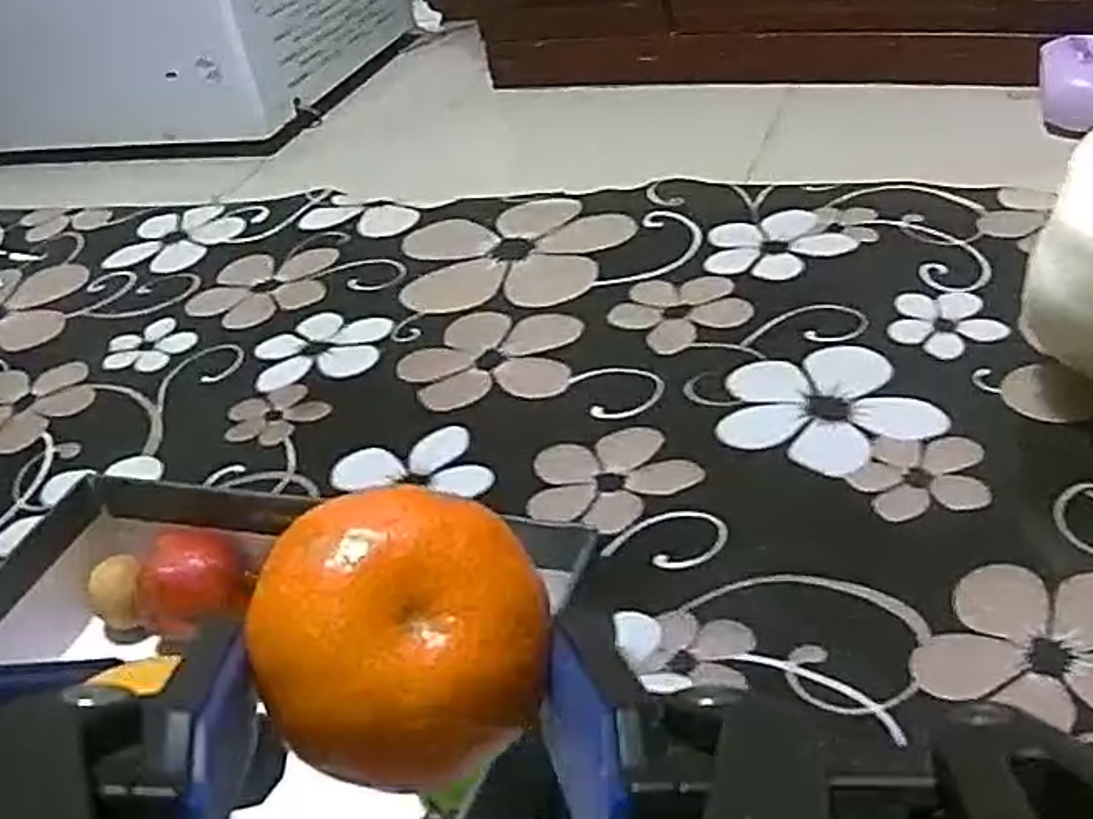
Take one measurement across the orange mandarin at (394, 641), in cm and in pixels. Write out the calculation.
Physical size ≈ 3.4 cm
Edges: (374, 786), (417, 486)
Size in pixels = √((417 − 374)² + (786 − 486)²) = 303 px
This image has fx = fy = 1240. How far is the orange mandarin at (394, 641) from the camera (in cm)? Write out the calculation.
Distance = focal length × physical size ÷ size in pixels = 1240 × 3.4 ÷ 303 = 13.9 cm
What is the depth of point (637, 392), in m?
0.424
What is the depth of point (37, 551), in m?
0.366
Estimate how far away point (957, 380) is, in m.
0.383
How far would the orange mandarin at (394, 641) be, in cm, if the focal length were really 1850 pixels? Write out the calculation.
Distance = focal length × physical size ÷ size in pixels = 1850 × 3.4 ÷ 303 = 20.8 cm
